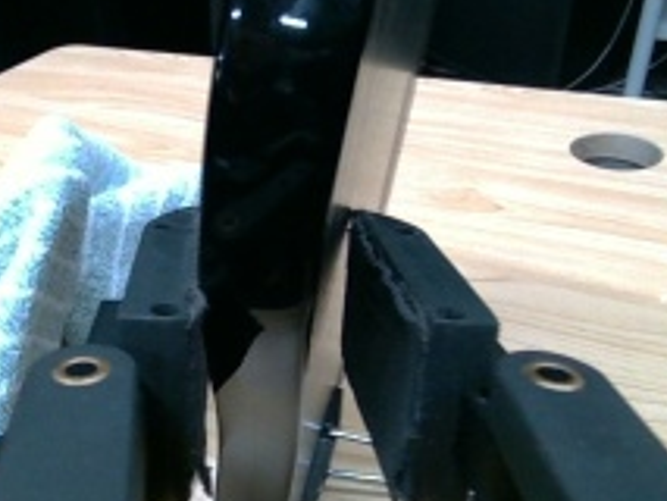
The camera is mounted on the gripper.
Q: Report the point-to-point distance between the spot at pixel 4,10 and the towel seen at 32,227. (in cm) Round it.
A: About 132 cm
Q: For the spot at pixel 192,14 and the towel seen at 32,227, whose distance to the camera is larger?
A: The spot at pixel 192,14
Q: At what distance from the camera does the spot at pixel 4,10 appear? (in cm) Round it.
A: About 128 cm
Q: Going by depth from the camera, is the spot at pixel 308,242 the nearer one relative to the spot at pixel 549,211?
A: Yes
Q: What's the camera depth reading for the spot at pixel 618,145? (in cm) Round it.
A: About 45 cm
Q: what depth is the spot at pixel 180,339 at
(in cm) Round it.
A: About 7 cm
Q: Give me the depth of the spot at pixel 239,173. (in cm) Round it.
A: About 7 cm
Q: From the spot at pixel 180,339, how far is the spot at pixel 192,14? (in cm) Round it.
A: About 156 cm
